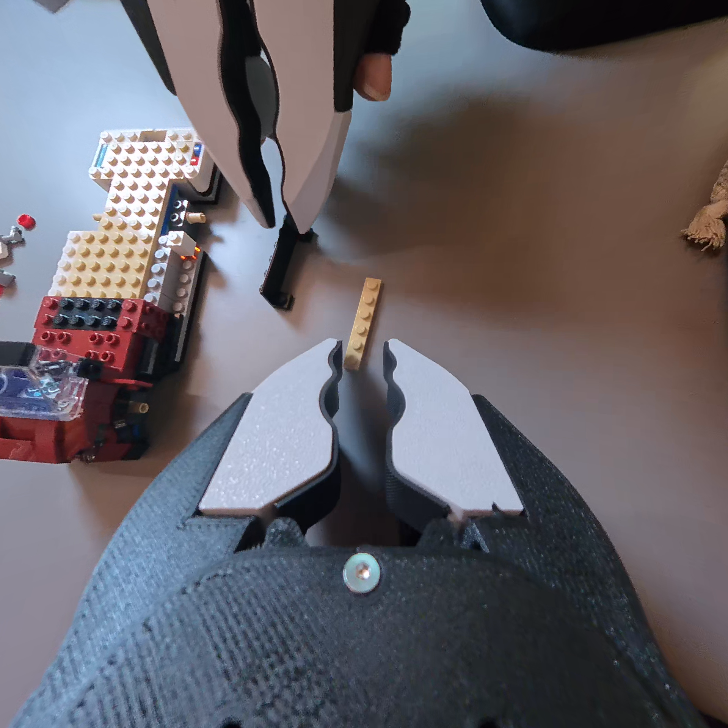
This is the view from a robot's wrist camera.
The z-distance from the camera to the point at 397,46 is 119 mm.
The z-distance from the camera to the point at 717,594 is 115 mm.
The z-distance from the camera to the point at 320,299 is 160 mm.
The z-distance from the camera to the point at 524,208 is 161 mm.
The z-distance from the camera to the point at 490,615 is 45 mm.
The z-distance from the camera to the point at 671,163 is 159 mm.
